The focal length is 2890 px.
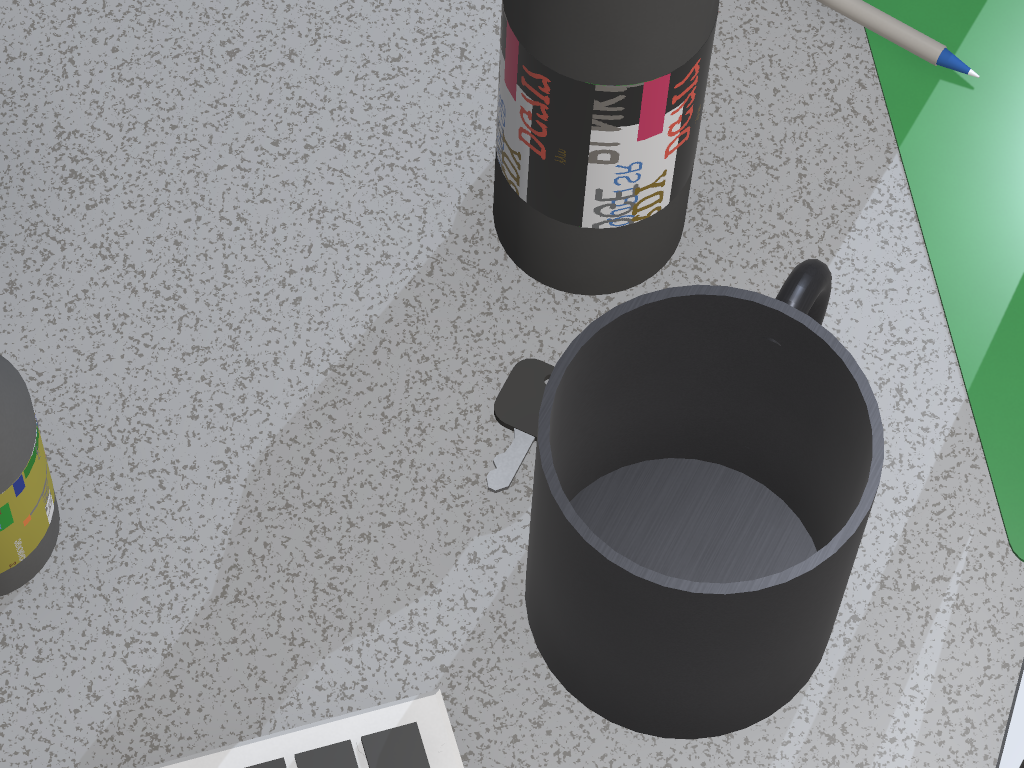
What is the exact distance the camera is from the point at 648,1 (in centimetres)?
75.9

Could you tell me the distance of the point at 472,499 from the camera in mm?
853

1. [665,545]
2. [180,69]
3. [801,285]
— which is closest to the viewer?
[801,285]

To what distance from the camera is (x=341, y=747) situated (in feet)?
2.62

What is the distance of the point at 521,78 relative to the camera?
2.639 feet

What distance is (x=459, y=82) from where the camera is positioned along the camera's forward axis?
92.2cm

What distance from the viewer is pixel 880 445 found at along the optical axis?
751 millimetres

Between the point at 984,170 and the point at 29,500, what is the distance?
319 mm

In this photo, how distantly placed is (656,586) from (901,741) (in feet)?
0.41

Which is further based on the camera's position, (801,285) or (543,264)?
(543,264)

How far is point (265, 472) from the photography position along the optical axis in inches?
33.68

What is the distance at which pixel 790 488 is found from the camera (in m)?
0.84

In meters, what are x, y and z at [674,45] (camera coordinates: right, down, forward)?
(0.044, -0.091, 0.777)

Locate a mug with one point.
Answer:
(699, 492)

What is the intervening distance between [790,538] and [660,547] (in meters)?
0.04

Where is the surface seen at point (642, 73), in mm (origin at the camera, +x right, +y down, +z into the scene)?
(35, -84, 782)

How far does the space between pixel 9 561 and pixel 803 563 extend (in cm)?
23.2
